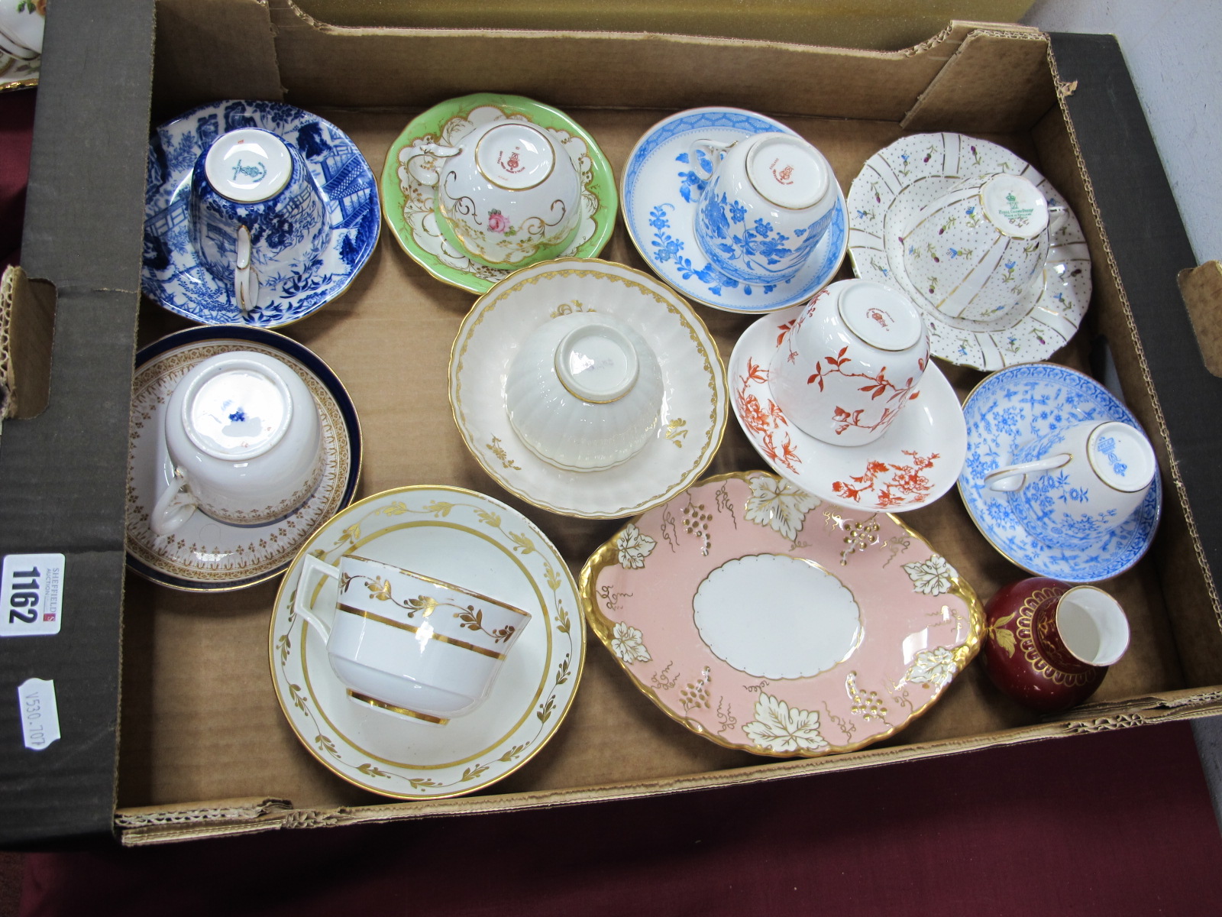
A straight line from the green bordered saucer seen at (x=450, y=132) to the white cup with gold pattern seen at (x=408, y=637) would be 12.6 in long.
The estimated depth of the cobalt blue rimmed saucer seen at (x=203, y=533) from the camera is 21.5 in.
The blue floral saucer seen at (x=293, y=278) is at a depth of 23.2 in.
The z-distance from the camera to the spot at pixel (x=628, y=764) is 22.7 in.
